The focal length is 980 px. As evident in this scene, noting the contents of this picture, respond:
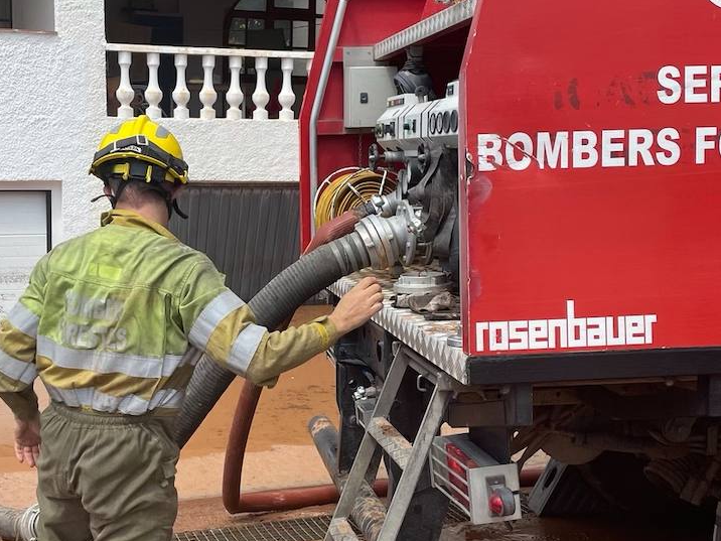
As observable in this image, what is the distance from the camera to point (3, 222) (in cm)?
904

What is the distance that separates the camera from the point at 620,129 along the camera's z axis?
2262 millimetres

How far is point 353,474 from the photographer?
305 centimetres

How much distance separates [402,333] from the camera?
108 inches

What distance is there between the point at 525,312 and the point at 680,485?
1.45m

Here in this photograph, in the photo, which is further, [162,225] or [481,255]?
[162,225]

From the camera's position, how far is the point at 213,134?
927 cm

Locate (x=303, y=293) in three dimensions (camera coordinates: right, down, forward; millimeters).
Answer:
(-185, 75, 3151)

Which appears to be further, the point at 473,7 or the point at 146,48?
the point at 146,48

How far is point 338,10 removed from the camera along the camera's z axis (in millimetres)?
4221

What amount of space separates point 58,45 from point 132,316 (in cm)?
704

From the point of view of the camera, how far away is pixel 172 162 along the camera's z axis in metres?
2.71

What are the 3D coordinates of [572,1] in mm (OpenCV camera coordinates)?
(466, -595, 2211)

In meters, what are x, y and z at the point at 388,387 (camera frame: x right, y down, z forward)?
(0.08, 0.35, 2.92)

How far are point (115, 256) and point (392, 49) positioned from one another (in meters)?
1.47

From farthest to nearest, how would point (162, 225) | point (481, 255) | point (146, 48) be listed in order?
point (146, 48) → point (162, 225) → point (481, 255)

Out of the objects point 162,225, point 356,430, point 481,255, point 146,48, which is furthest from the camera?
point 146,48

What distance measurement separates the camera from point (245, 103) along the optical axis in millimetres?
11570

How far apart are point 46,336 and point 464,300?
1152 millimetres

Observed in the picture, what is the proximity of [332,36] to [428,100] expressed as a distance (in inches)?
39.5

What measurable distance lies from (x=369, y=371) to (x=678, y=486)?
3.76ft

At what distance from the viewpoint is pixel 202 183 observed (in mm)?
9367

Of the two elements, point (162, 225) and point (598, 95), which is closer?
point (598, 95)
